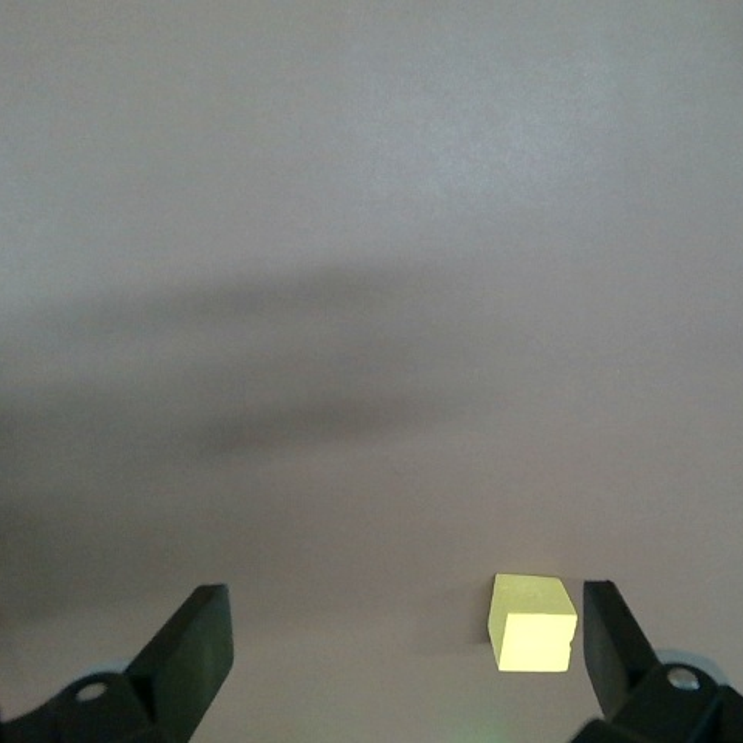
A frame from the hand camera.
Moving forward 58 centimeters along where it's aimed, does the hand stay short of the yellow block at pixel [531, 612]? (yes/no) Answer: No.
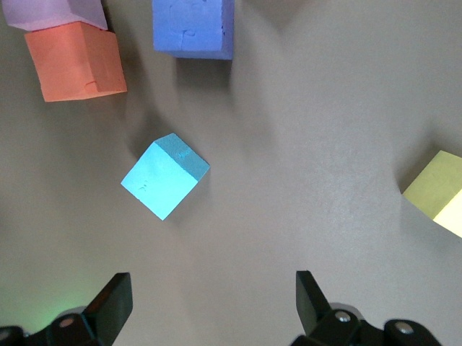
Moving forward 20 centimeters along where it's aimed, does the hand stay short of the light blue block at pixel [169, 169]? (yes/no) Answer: No.
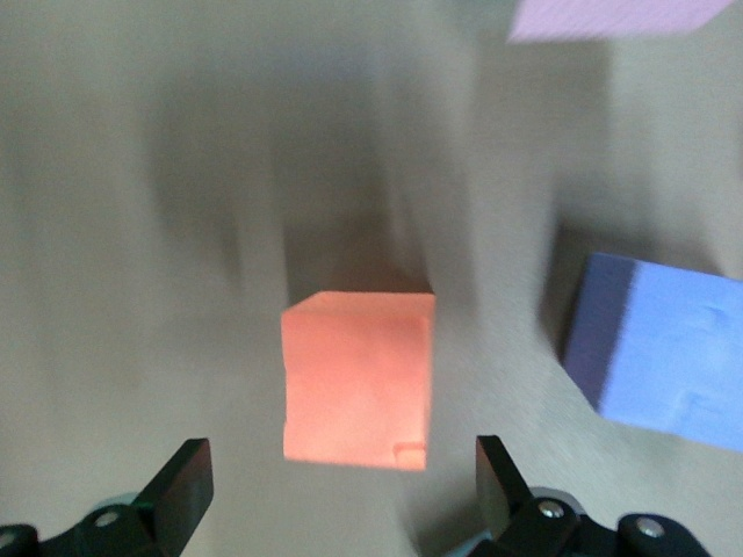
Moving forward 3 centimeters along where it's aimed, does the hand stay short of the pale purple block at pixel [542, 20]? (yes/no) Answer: Yes.
